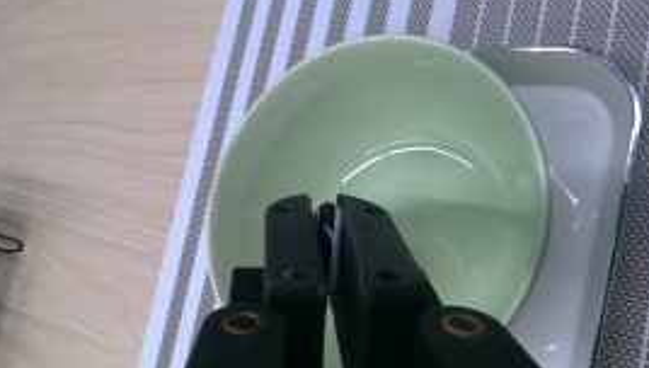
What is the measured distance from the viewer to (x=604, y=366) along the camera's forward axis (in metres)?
0.188

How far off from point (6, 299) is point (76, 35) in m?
0.225

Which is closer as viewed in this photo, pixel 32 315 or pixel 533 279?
pixel 533 279

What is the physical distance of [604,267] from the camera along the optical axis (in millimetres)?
187

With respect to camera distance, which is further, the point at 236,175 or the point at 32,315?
the point at 32,315

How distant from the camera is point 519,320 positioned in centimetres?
20.2

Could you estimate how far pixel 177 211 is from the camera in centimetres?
31.2

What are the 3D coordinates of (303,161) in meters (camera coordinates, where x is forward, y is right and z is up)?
(0.222, -0.009, 0.010)

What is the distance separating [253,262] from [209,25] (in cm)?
19.2

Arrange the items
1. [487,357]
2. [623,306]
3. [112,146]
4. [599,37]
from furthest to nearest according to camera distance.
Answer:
[112,146] → [599,37] → [623,306] → [487,357]

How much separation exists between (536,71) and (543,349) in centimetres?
10.4

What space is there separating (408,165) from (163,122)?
0.605ft

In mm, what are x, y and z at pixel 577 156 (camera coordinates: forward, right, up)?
(205, 92, 10)

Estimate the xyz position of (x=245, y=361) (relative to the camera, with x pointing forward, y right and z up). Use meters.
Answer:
(0.061, -0.009, -0.021)

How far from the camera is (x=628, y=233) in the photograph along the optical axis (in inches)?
7.65

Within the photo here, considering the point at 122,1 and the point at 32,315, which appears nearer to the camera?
the point at 32,315

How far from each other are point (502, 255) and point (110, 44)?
330 millimetres

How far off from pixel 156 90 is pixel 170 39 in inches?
1.44

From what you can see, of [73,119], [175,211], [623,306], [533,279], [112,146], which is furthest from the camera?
[73,119]

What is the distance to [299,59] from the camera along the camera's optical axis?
0.955 ft

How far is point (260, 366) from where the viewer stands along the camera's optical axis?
2.38 inches

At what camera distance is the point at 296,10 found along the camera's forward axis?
0.300m

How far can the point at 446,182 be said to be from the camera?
0.715 ft
